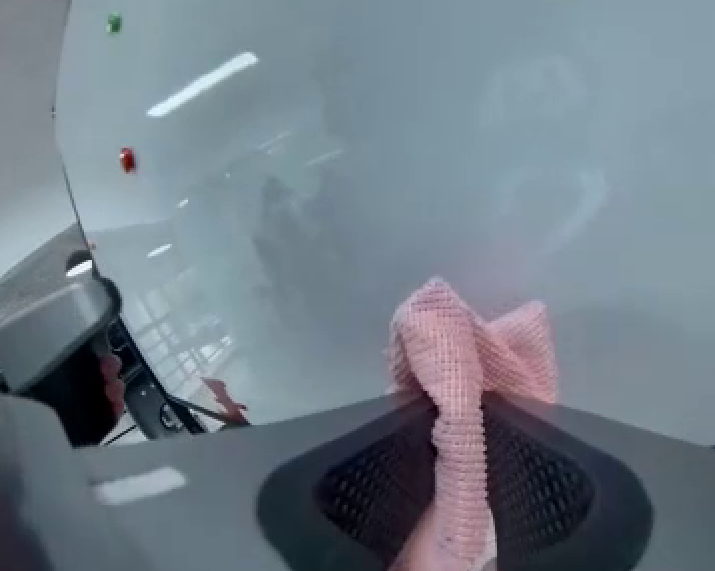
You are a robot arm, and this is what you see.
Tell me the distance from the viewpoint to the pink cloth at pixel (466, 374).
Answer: 100 mm
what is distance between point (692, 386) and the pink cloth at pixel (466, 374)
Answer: 134 mm
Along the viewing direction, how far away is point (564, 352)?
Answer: 130 mm
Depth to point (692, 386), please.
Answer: 92 mm
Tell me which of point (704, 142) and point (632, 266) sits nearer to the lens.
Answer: Point (704, 142)
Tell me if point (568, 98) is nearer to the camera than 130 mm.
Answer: Yes
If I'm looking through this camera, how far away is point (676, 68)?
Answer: 48 mm
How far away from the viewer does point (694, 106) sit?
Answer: 50 mm
